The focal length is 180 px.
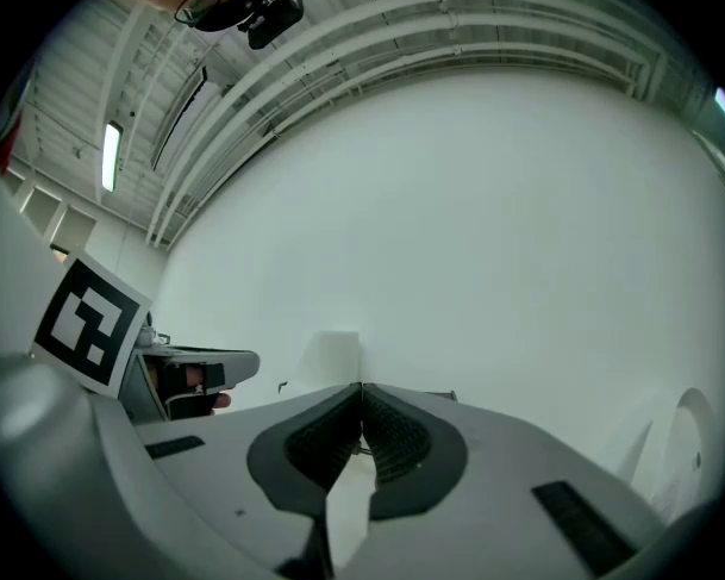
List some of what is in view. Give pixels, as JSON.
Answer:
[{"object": "roll", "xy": [325, 357]}]

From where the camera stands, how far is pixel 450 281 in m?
0.30

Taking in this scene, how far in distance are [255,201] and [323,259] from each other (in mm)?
689

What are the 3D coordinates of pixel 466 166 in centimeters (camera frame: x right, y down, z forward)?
(25.8, -30.9, 36.1)

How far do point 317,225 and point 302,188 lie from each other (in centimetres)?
25.1

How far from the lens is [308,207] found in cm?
55.5

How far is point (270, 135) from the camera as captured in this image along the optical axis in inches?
39.03

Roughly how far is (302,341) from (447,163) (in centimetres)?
57.3

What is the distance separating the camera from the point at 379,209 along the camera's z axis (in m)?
0.42

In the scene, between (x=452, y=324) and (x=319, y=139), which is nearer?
(x=452, y=324)

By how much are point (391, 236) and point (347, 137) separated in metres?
0.62

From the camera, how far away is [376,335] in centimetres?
33.0

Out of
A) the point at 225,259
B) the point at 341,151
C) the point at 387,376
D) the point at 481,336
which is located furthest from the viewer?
the point at 225,259

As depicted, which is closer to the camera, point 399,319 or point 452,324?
point 452,324

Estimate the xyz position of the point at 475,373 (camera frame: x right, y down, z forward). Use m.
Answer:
(0.179, 0.131, 0.242)

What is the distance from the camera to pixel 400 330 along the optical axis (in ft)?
1.03

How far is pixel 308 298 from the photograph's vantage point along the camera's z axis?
0.43m

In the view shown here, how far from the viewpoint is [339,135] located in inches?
27.04
